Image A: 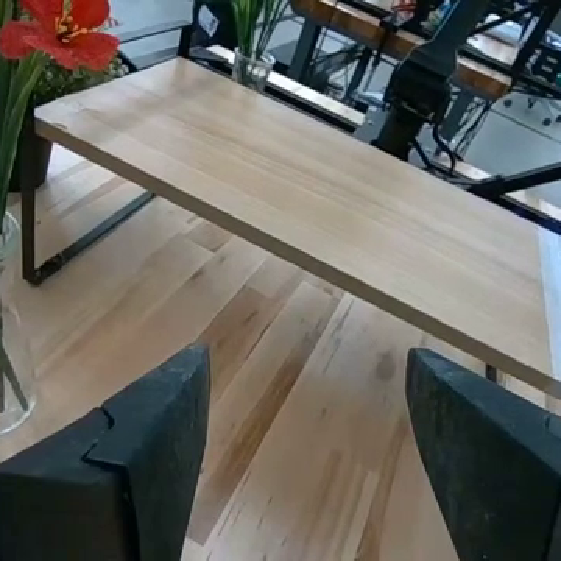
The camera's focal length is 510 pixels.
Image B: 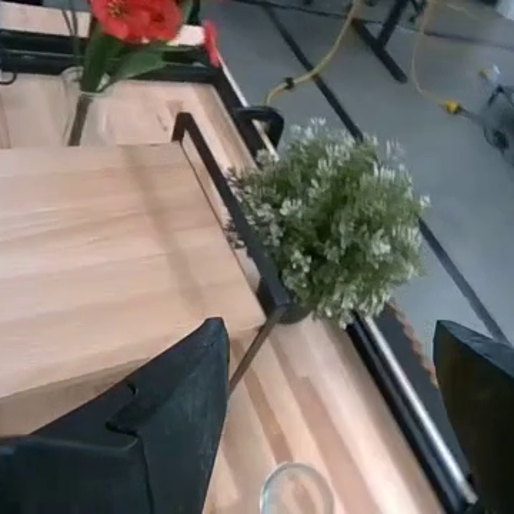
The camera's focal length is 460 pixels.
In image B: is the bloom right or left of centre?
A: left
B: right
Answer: A
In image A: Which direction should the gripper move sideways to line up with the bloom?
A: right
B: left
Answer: B
